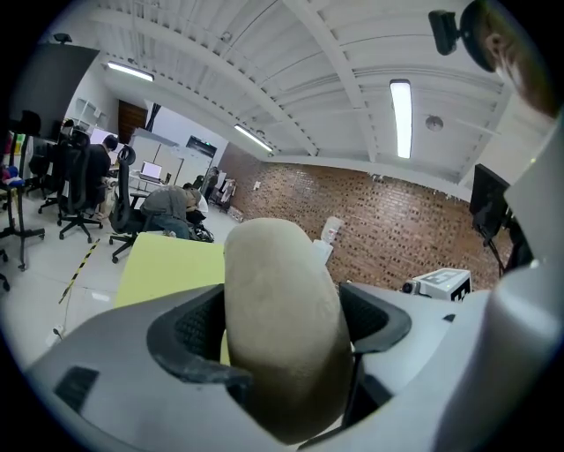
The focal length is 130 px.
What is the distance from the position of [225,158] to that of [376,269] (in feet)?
29.690

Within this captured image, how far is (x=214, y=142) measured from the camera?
640.6 centimetres

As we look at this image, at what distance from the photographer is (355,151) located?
252.3 cm

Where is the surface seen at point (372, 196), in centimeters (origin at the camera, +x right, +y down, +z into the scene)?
(165.5, -47.0, 217.0)

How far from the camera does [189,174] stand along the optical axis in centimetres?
385.2

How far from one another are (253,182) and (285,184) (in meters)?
1.654

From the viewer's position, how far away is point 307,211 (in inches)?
119.50

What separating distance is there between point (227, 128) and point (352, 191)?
379.0 cm

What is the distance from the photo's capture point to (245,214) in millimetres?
4618

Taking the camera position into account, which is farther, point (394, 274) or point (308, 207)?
point (308, 207)

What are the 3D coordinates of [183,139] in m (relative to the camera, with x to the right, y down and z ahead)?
(-5.129, -4.245, 5.293)

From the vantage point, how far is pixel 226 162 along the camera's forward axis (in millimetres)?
7100

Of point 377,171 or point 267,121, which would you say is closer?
point 377,171

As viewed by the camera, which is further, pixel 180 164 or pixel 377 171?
pixel 180 164

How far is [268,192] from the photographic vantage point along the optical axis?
4096 millimetres

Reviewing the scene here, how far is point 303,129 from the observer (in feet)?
8.538

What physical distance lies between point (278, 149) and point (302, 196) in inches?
87.02
